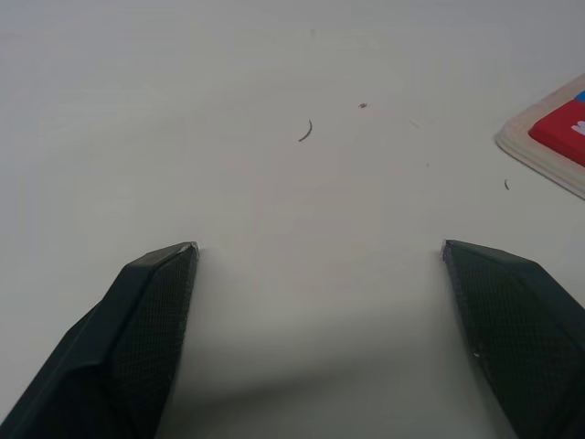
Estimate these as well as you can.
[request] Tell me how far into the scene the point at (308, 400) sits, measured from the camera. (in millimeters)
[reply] 82mm
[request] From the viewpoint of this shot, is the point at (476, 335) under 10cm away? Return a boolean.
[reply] true
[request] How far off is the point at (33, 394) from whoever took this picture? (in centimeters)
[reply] 5.4cm
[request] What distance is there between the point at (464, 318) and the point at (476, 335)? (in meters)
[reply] 0.007m
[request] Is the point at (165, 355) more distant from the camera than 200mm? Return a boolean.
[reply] false
